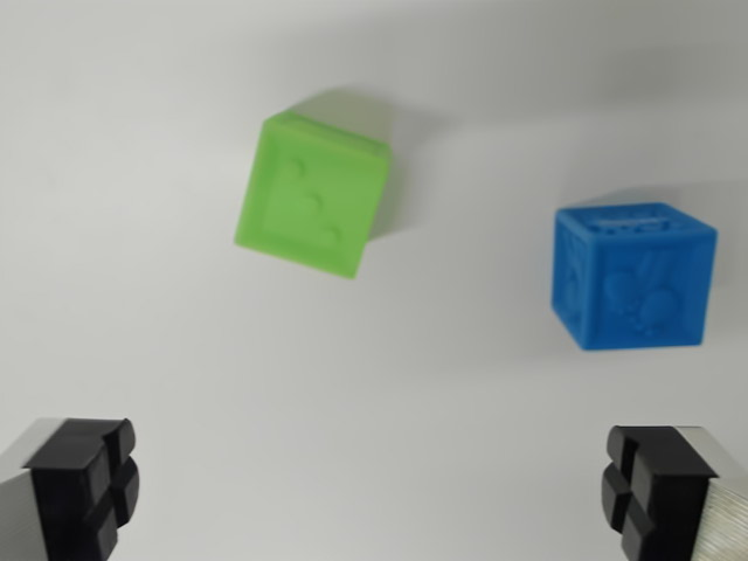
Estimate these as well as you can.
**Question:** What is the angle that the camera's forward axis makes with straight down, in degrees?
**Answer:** roughly 19°

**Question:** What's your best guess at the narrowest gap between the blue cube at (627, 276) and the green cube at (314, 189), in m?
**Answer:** roughly 0.091 m

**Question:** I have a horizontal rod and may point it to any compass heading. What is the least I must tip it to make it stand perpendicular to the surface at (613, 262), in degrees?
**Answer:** roughly 88°

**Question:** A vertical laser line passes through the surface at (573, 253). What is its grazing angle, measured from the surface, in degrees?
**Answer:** roughly 2°

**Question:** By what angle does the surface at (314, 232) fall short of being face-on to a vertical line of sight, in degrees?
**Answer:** roughly 2°

